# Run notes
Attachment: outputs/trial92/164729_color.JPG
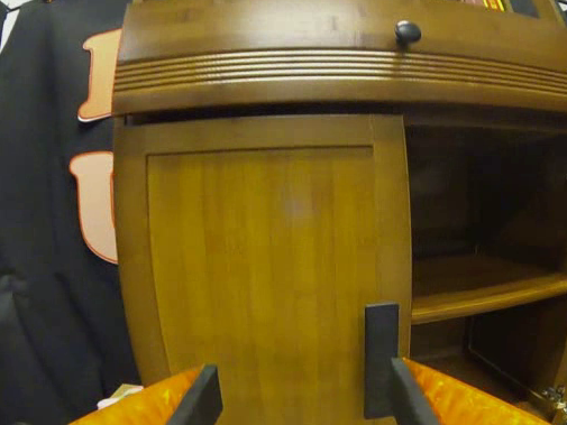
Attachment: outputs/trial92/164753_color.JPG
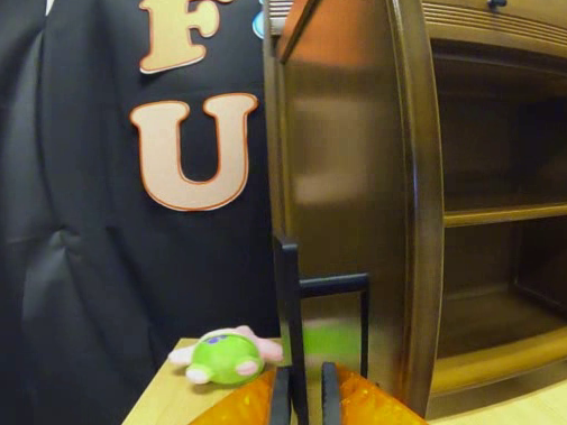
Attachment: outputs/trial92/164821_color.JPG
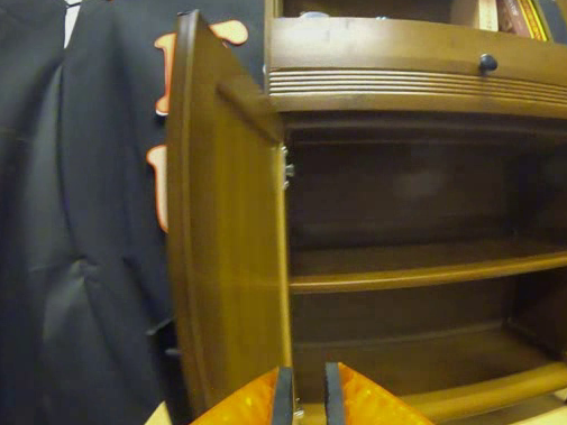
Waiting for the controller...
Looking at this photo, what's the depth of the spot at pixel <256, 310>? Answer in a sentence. Its depth is about 29.0cm.
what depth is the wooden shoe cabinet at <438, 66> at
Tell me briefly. Maybe 39.8cm.
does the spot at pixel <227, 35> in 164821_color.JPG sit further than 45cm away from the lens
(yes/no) Yes
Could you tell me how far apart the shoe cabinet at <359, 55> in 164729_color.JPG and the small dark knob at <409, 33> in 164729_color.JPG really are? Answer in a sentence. My estimate is 5.7cm.
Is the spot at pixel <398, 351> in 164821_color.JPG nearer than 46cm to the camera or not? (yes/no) No
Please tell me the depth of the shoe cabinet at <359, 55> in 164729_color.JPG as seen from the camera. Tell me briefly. Somewhere near 30.0cm.
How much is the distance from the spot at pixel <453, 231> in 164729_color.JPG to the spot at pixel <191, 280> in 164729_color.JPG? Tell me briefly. Looks like 58.7cm.
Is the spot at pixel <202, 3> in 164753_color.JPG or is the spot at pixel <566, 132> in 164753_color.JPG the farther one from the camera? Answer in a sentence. The spot at pixel <202, 3> in 164753_color.JPG is more distant.
